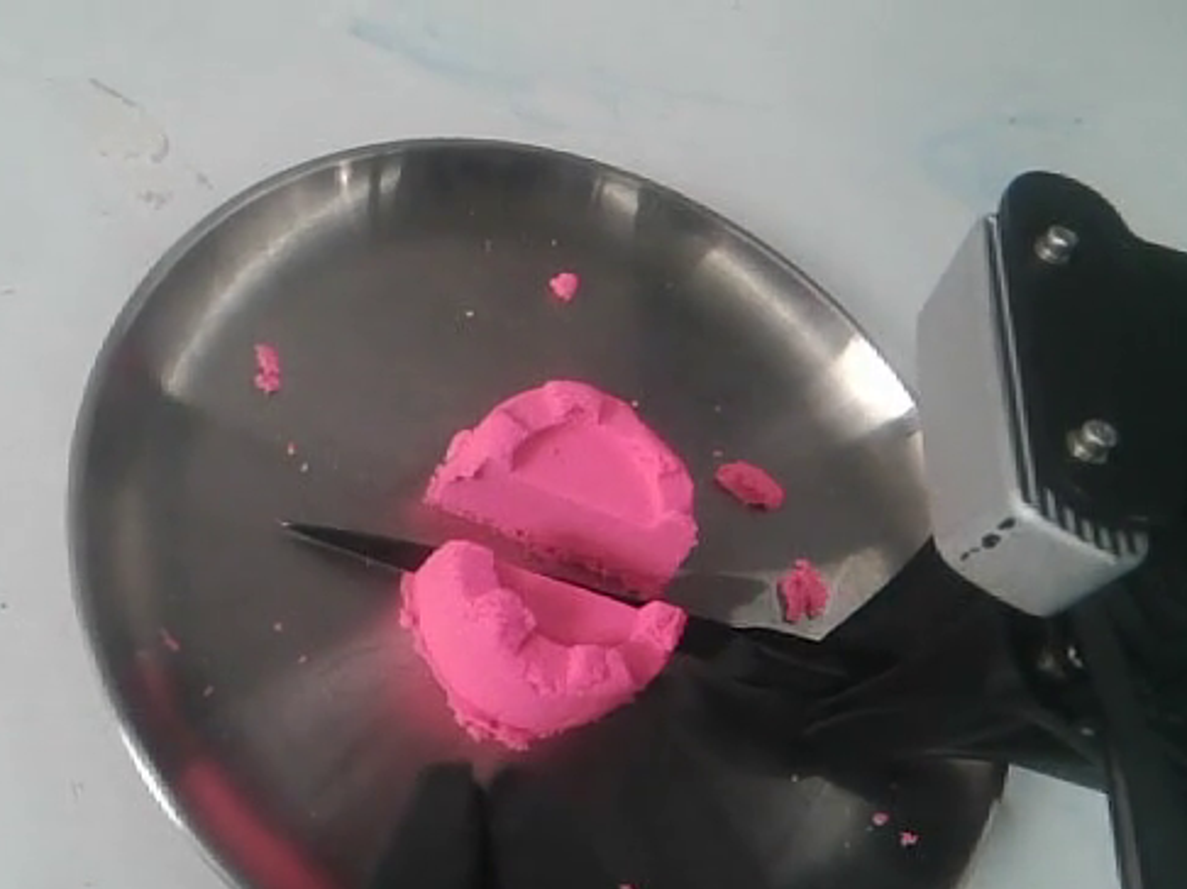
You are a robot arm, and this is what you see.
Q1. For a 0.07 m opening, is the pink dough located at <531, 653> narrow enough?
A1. Yes.

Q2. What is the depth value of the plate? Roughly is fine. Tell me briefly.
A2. Estimated at 0.29 m.

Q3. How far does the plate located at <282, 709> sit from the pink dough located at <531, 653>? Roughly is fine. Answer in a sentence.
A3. It comes to 0.06 m.

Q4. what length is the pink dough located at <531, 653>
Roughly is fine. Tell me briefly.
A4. 0.06 m end to end.

